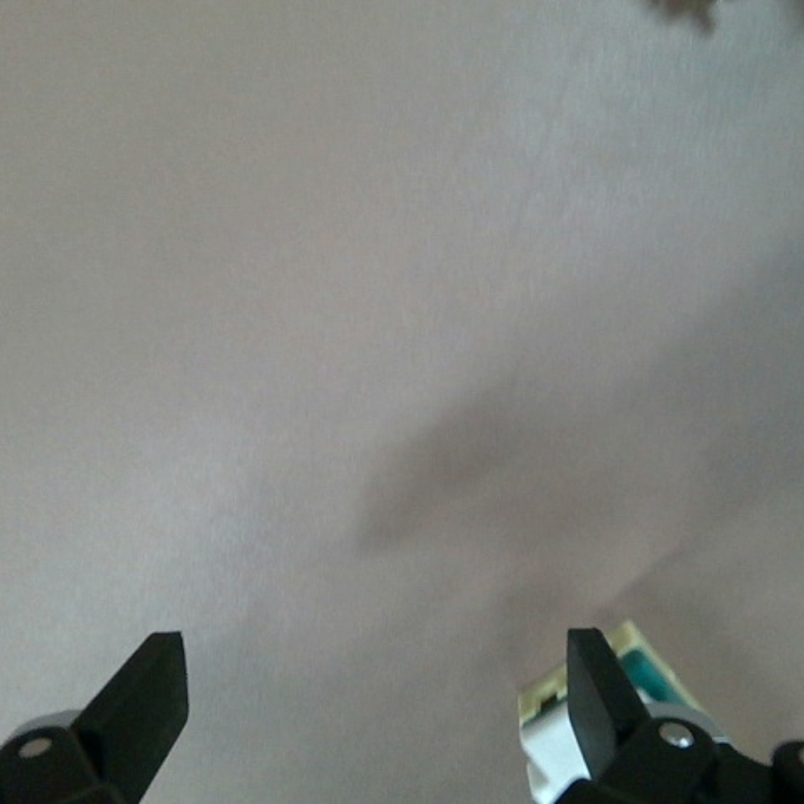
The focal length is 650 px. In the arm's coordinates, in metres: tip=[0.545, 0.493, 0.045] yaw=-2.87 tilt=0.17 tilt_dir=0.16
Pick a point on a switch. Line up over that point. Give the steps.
Switch: at (555, 749)
Going straight down, the gripper lands at: (407, 578)
Gap right in the image: about 0.046 m
Gap up in the image: about -0.041 m
Image right, in the arm's axes = (cos(yaw), sin(yaw)) = (cos(-2.87), sin(-2.87)) = (-0.963, -0.268)
Image up, in the arm's axes = (-sin(yaw), cos(yaw)) = (0.268, -0.963)
Move = gap right * image right + gap up * image up = 0.046 * (-0.963, -0.268) + (-0.041) * (0.268, -0.963) = (-0.055, 0.027) m
New position = tip + move = (0.545, 0.493) + (-0.055, 0.027) = (0.490, 0.520) m
Distance to move = sqrt((-0.055)^2 + 0.027^2) = 0.061 m
Already lined up (within 0.02 m)? 0.061 >= 0.02, so no
